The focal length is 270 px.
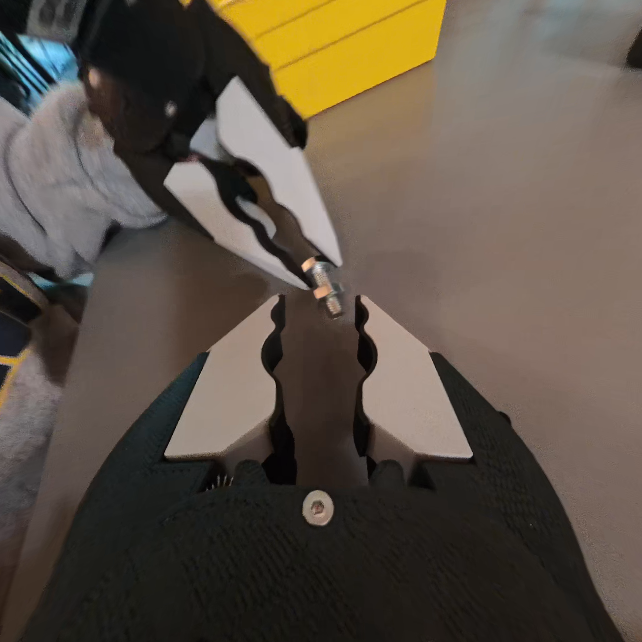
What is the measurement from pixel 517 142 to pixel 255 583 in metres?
0.296

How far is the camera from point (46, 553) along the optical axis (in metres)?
0.155

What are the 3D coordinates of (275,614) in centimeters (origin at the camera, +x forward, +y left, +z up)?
(3.9, 0.7, -4.2)

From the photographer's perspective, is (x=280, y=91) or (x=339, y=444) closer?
(x=339, y=444)

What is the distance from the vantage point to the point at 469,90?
0.254 metres

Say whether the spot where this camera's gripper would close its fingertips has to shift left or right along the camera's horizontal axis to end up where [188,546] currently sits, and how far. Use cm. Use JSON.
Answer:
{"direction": "left", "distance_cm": 2.2}

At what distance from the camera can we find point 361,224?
0.211m

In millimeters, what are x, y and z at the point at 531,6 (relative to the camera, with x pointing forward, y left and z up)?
(293, -230, 343)

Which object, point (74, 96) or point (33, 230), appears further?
point (33, 230)

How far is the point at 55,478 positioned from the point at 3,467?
33 mm

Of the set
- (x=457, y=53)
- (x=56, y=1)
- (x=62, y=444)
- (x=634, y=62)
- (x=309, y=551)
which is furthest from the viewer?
(x=457, y=53)

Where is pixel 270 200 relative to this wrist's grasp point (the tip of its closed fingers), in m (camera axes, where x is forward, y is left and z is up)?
(0.096, 0.047, 0.099)

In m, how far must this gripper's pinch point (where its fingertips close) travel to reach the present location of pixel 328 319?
0.030

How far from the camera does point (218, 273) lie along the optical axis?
0.225m

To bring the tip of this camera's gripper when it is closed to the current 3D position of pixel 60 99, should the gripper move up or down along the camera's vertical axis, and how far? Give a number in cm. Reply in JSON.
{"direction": "up", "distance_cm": 15.2}

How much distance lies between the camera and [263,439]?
6.9 cm

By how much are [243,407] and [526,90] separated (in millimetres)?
342

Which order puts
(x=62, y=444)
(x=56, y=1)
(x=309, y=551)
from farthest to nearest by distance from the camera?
(x=62, y=444) → (x=56, y=1) → (x=309, y=551)

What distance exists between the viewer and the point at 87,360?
0.708ft

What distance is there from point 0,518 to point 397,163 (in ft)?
1.244

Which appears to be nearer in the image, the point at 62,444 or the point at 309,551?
the point at 309,551

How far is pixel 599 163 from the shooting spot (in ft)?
0.603

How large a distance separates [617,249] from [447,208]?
98mm

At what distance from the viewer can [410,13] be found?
9.77 inches

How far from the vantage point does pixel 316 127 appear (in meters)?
0.287

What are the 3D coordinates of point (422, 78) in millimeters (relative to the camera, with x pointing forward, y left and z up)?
(281, -106, 253)

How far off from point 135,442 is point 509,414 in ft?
0.503
